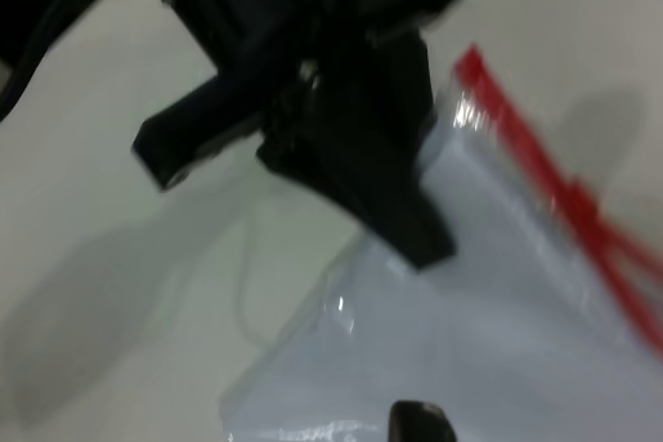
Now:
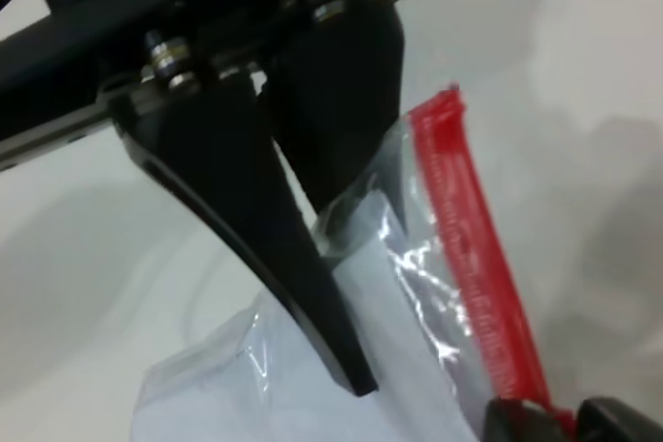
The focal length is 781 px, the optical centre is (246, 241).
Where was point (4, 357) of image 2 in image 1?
[61, 381]
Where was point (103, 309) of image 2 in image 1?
[148, 335]
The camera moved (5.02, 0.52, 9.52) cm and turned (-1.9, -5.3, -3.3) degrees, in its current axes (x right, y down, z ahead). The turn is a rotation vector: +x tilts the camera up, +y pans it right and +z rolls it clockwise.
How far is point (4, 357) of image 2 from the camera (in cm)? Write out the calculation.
Match in image 1: (61, 381)
Lens distortion: small
With the camera's turn undone = (61, 381) rotated by (1.9, 5.3, 3.3) degrees = (130, 344)
Disparity in x = 130 − 4 = 126 px
Pixels from centre = 130 − 246 = -116 px
Depth = (focal length × move right − pixels from centre × move ahead) / disparity = (781 × 5.02 − (-116) × 9.52) / 126 = (3920.62 − (-1104.32)) / 126 = 5024.94 / 126 = 39.9 cm
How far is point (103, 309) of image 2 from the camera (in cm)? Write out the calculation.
Match in image 1: (148, 335)
Lens distortion: small
With the camera's turn undone = (148, 335) rotated by (1.9, 5.3, 3.3) degrees = (216, 305)
Disparity in x = 216 − 103 = 113 px
Pixels from centre = 216 − 246 = -30 px
Depth = (focal length × move right − pixels from centre × move ahead) / disparity = (781 × 5.02 − (-30) × 9.52) / 113 = (3920.62 − (-285.6)) / 113 = 4206.22 / 113 = 37.2 cm
